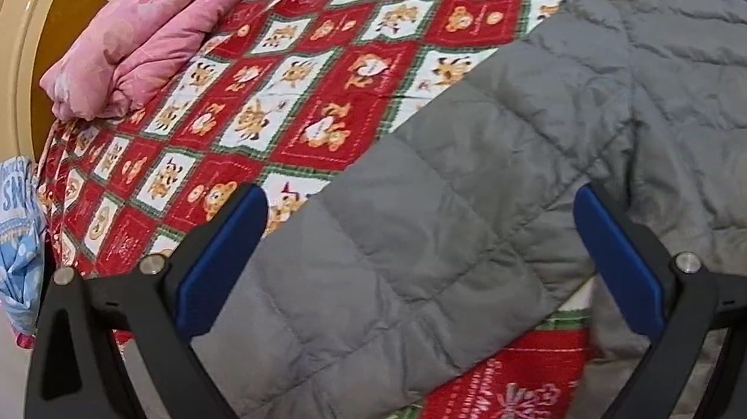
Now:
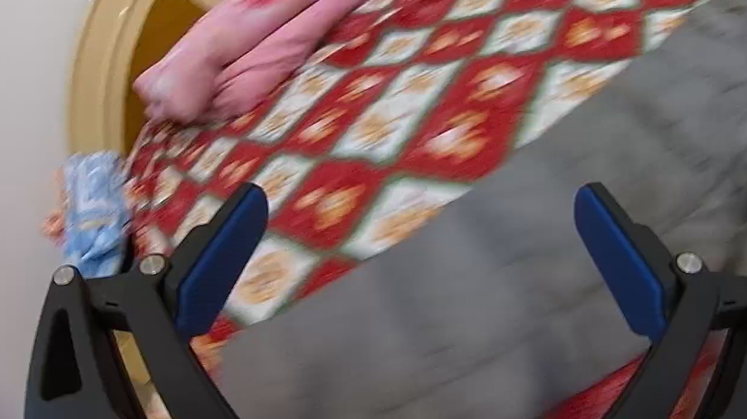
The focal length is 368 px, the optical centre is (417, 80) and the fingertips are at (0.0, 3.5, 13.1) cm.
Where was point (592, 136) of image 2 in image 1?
[453, 125]
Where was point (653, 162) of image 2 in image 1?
[511, 150]
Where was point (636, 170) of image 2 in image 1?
[495, 158]
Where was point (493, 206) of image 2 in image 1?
[353, 195]
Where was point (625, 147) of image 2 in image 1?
[485, 136]
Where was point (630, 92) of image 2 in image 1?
[494, 80]
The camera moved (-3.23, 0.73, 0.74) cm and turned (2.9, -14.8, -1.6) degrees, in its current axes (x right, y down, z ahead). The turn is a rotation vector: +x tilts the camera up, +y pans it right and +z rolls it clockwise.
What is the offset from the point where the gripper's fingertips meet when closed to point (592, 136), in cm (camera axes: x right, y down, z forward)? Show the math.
Match in image 1: (453, 125)
Lens distortion: too large to triangulate
Depth by eye ≈ 22.8 cm
Right of the camera ≈ 11.9 cm
Down from the camera ≈ 3.9 cm
Offset = (right, down, depth) - fingertips = (11.9, 3.9, 22.8) - (0.0, 3.5, 13.1) = (11.9, 0.4, 9.7) cm
Between the fingers? no
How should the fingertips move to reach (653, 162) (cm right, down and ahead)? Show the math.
Match in image 1: (511, 150)
Lens distortion: too large to triangulate
Depth by eye ≈ 18.4 cm
Right of the camera ≈ 14.2 cm
Down from the camera ≈ 5.0 cm
Offset = (right, down, depth) - fingertips = (14.2, 5.0, 18.4) - (0.0, 3.5, 13.1) = (14.2, 1.5, 5.3) cm
Between the fingers? no
